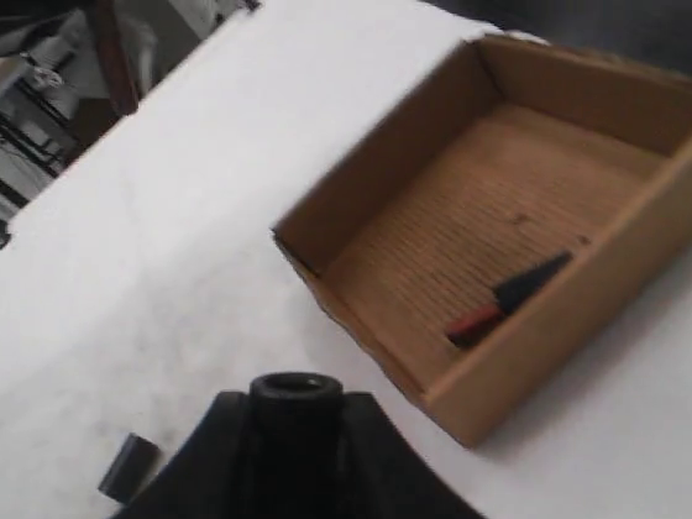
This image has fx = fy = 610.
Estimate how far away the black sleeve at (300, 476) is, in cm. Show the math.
Physical span ≈ 1.5 cm
Opposite edges: (252, 475), (337, 477)
Span in pixels = √((337 - 252)² + (477 - 475)²) = 85 px
Depth = focal length × physical span / span in pixels = 610 × 1.5 / 85 = 10.8 cm
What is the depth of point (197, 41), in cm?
309.5
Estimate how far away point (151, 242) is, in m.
0.51
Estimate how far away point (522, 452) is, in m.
0.23
